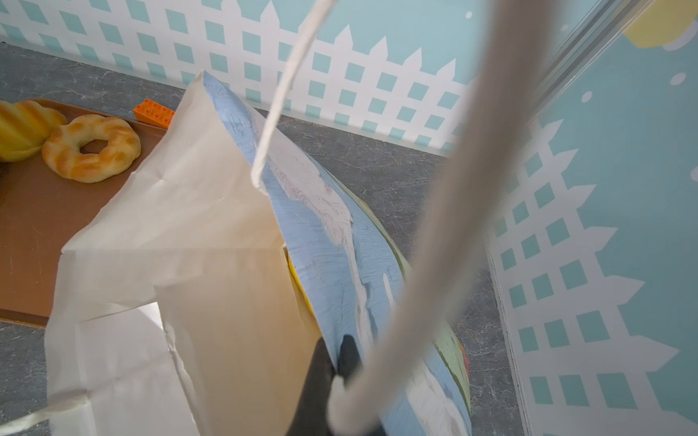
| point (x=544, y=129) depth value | 45.6 centimeters |
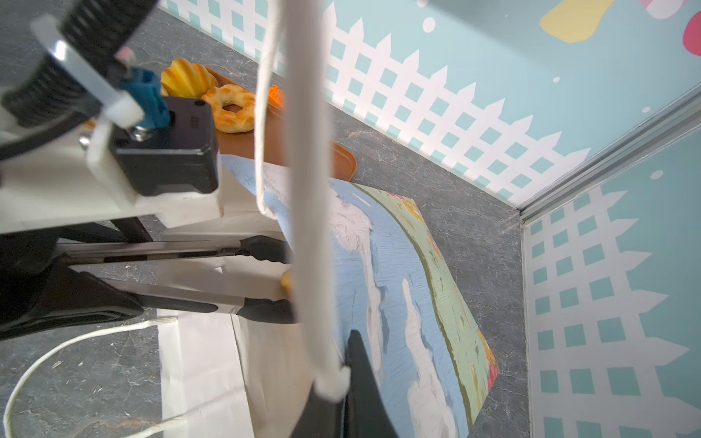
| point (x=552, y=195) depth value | 51.8 centimeters |
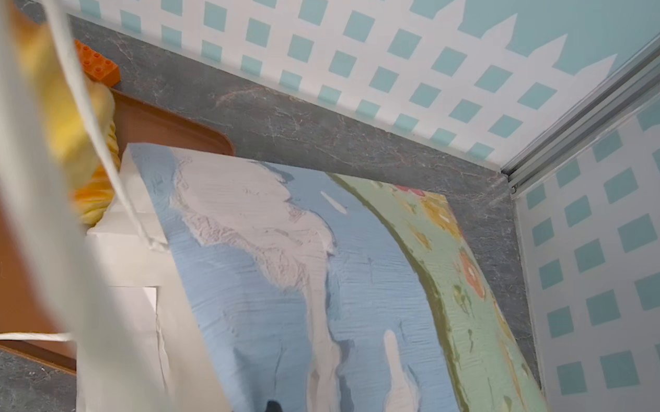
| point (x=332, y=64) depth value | 49.7 centimeters |
